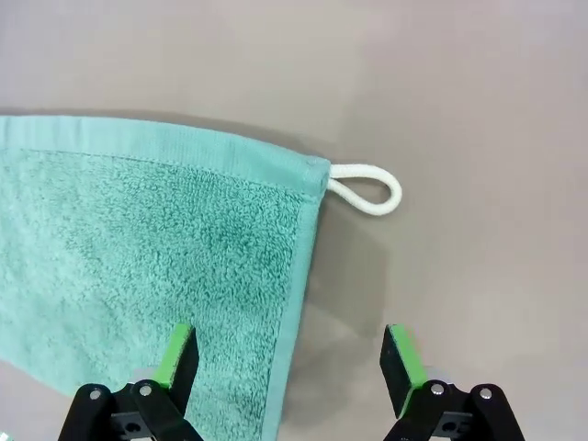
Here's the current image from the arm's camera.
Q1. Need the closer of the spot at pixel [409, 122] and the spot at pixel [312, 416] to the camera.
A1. The spot at pixel [409, 122]

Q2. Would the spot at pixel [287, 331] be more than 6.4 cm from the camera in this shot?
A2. Yes

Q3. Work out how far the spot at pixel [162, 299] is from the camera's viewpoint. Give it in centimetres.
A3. 15.5 cm

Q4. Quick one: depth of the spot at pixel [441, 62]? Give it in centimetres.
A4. 11.8 cm

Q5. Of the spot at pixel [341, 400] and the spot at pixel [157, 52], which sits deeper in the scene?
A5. The spot at pixel [341, 400]

